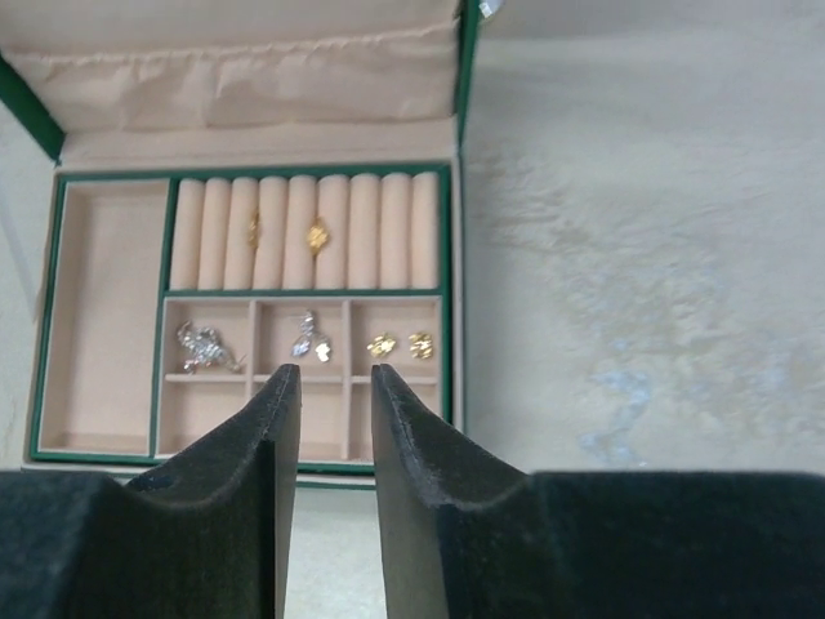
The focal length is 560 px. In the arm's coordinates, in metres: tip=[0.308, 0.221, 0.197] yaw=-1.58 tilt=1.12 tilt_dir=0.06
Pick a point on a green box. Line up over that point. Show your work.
Green box: at (236, 84)
Spot straight below the gripper: (378, 411)
Gap right in the picture: about -0.060 m
Gap up in the picture: about 0.152 m
Picture right, in the arm's axes = (cos(yaw), sin(yaw)) = (cos(-1.58), sin(-1.58)) = (-0.009, -1.000)
Picture up, in the arm's axes = (-sin(yaw), cos(yaw)) = (1.000, -0.009)
Move = gap right * picture right + gap up * picture up = -0.060 * (-0.009, -1.000) + 0.152 * (1.000, -0.009) = (0.153, 0.059) m
Goal = tip + move = (0.308, 0.221) + (0.153, 0.059) = (0.461, 0.280) m
Distance to move = sqrt(0.153^2 + 0.059^2) = 0.164 m
Lined up before moving (within 0.02 m)? 0.164 >= 0.02, so no
